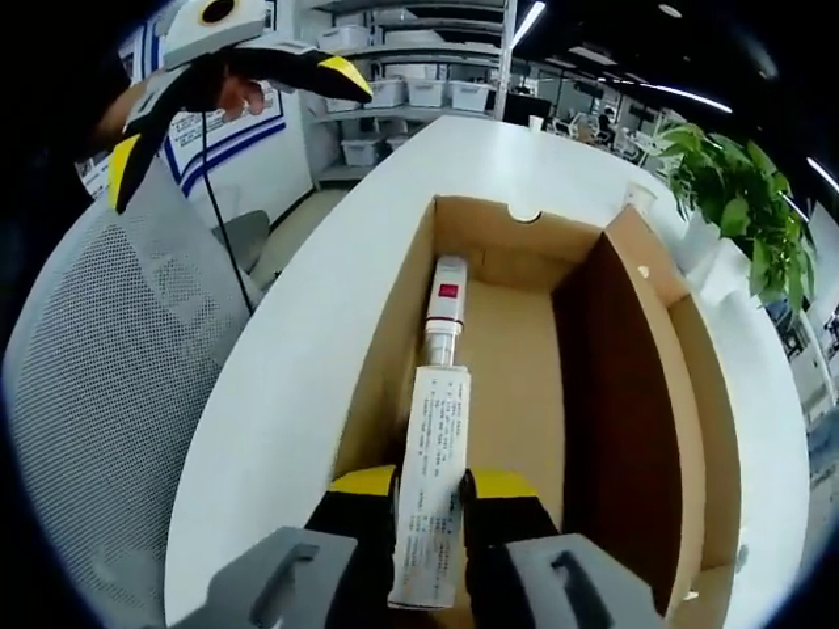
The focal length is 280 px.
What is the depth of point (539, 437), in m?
0.181
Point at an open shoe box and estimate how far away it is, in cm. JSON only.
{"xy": [616, 393], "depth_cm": 15.0}
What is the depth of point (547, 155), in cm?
65.2
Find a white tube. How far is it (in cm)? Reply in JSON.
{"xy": [447, 291], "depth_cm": 22.0}
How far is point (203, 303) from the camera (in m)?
0.197
